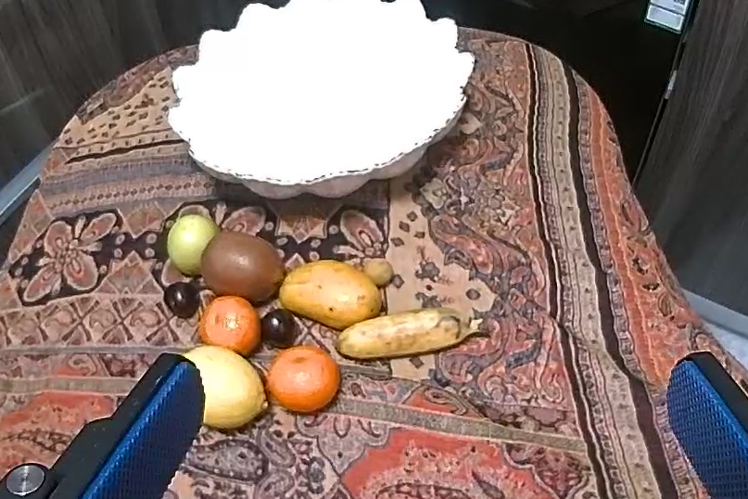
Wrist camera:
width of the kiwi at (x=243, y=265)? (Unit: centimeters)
4.4 centimeters

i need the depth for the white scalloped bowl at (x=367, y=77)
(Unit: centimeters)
58.0 centimeters

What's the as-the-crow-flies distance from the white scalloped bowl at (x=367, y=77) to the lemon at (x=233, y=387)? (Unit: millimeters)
351 millimeters

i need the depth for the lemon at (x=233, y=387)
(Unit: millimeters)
333 millimeters

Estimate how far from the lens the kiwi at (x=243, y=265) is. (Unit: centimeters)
39.2 centimeters

